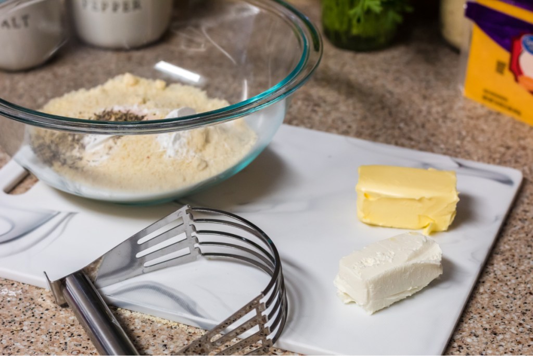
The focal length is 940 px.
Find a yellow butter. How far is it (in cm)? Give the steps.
Location: (406, 197)
Edge pixels: (355, 190), (457, 203)
Size in the image = √((457 − 355)² + (203 − 190)²) = 103 px
Real size ≈ 6.5 cm
Depth = focal length × real size ÷ size in the image = 940 × 6.5 ÷ 103 = 59.3 cm
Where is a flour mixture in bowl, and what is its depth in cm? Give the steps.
Location: (138, 150)
Edge pixels: (29, 142), (257, 139)
Size in the image = √((257 − 29)² + (142 − 139)²) = 228 px
Real size ≈ 14.8 cm
Depth = focal length × real size ÷ size in the image = 940 × 14.8 ÷ 228 = 61.0 cm
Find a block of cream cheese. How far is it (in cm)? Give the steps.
Location: (388, 270)
Edge pixels: (338, 291), (440, 250)
Size in the image = √((440 − 338)² + (291 − 250)²) = 110 px
Real size ≈ 6.5 cm
Depth = focal length × real size ÷ size in the image = 940 × 6.5 ÷ 110 = 55.5 cm
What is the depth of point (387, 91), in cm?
79.0
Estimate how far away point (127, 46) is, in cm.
75.1
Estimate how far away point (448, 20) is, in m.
0.819
